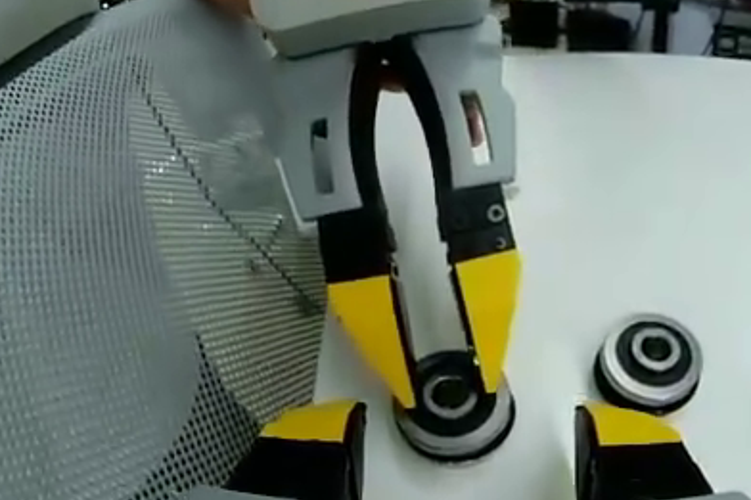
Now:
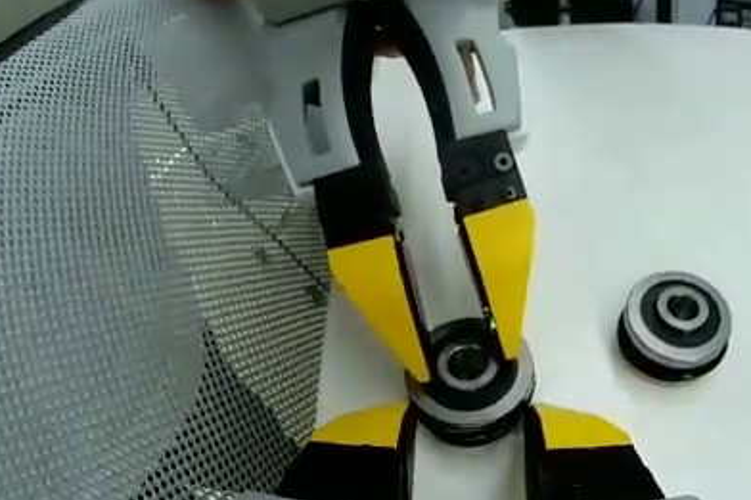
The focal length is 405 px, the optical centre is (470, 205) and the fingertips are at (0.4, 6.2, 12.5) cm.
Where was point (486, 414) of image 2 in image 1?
[465, 440]
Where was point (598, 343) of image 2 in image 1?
[575, 379]
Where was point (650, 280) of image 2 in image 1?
[627, 321]
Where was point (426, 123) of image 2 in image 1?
[425, 162]
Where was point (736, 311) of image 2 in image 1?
[707, 351]
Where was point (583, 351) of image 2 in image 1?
[560, 385]
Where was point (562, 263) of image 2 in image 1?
[545, 301]
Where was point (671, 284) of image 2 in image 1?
[646, 325]
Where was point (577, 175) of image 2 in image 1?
[564, 212]
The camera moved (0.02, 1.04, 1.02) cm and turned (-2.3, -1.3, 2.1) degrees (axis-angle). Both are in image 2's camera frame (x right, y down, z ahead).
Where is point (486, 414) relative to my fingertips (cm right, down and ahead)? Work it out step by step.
In image 1: (465, 440)
Lens distortion: too large to triangulate
Depth ≈ 10.7 cm
Right of the camera ≈ 0.5 cm
Down from the camera ≈ 6.1 cm
Offset = (right, down, depth) − fingertips = (0.5, 6.1, 10.7) − (0.4, 6.2, 12.5) = (0.1, -0.1, -1.8) cm
Between the fingers? yes
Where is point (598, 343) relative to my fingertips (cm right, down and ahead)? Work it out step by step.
In image 1: (575, 379)
Lens distortion: too large to triangulate
Depth ≈ 14.1 cm
Right of the camera ≈ 4.8 cm
Down from the camera ≈ 5.2 cm
Offset = (right, down, depth) − fingertips = (4.8, 5.2, 14.1) − (0.4, 6.2, 12.5) = (4.4, -1.0, 1.6) cm
Between the fingers? no
